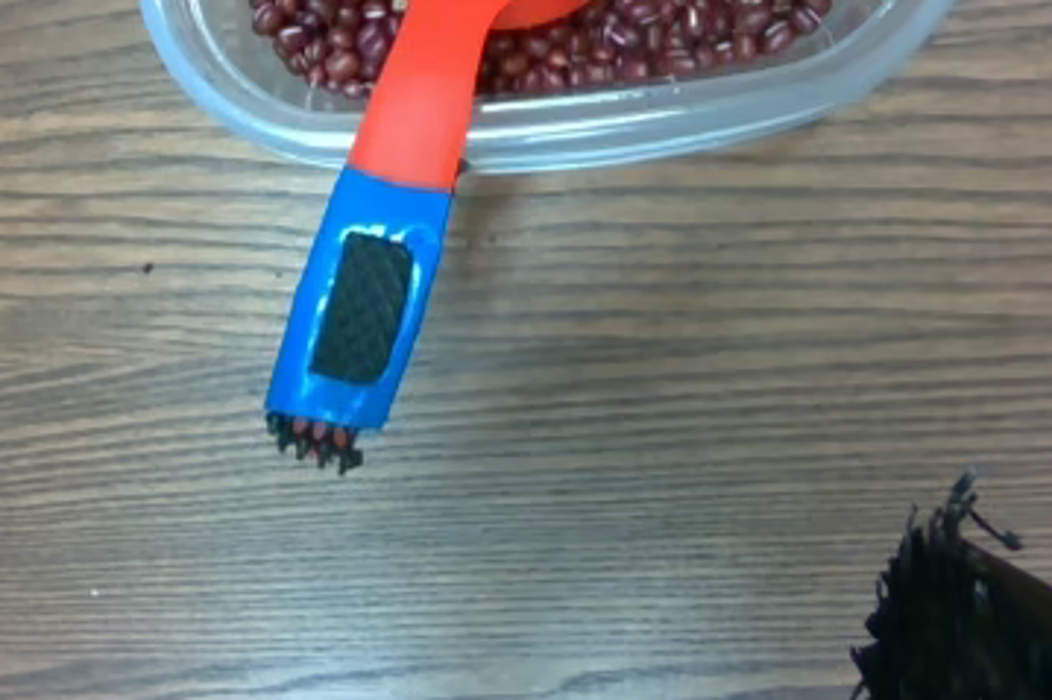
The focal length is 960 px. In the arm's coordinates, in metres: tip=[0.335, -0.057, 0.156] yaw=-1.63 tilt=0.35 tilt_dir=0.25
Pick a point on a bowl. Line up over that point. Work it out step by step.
Bowl: at (883, 33)
Going straight down, the gripper lands at: (500, 296)
Offset right in the picture ≈ 0.071 m
Offset up in the picture ≈ 0.062 m
Picture right, in the arm's axes = (cos(yaw), sin(yaw)) = (cos(-1.63), sin(-1.63)) = (-0.059, -0.998)
Picture up, in the arm's axes = (-sin(yaw), cos(yaw)) = (0.998, -0.059)
Move = offset right × picture right + offset up × picture up = 0.071 × (-0.059, -0.998) + 0.062 × (0.998, -0.059) = (0.058, -0.075) m
New position = tip + move = (0.335, -0.057) + (0.058, -0.075) = (0.393, -0.132) m
Length of the move = √(0.058² + (-0.075)²) = 0.095 m
Lined up to begin with (within 0.02 m)? 0.095 ≥ 0.02, so no
